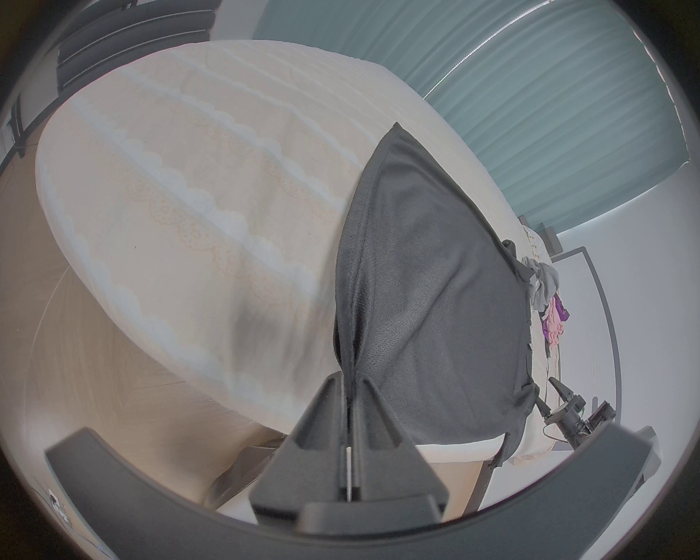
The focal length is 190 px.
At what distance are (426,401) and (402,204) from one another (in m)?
0.206

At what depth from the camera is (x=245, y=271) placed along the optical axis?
0.343 feet

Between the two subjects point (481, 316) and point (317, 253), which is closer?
point (317, 253)

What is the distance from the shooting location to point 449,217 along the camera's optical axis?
26.3 cm

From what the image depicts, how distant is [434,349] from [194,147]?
27.0cm

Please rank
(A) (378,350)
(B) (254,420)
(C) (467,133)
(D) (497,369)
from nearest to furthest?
1. (B) (254,420)
2. (A) (378,350)
3. (D) (497,369)
4. (C) (467,133)

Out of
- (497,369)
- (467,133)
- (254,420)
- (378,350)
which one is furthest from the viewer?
(467,133)

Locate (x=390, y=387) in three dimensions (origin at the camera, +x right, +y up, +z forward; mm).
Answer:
(32, -84, 133)

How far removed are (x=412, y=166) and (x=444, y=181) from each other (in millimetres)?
89

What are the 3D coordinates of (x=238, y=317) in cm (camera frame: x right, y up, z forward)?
(-6.2, -2.1, 9.7)

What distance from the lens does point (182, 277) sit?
3.31 inches

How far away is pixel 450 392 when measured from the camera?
16.4cm

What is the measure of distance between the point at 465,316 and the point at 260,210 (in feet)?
0.793

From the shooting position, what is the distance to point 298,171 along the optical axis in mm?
146

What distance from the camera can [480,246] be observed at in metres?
0.296

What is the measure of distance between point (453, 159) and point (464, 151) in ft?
1.200

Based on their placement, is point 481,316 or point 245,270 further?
point 481,316

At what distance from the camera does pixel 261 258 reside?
0.112 m

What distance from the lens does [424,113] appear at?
21.51 inches

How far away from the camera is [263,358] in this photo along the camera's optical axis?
0.097m

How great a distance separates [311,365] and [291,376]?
14 millimetres

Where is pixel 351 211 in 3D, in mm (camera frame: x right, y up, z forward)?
(2, 59, 157)
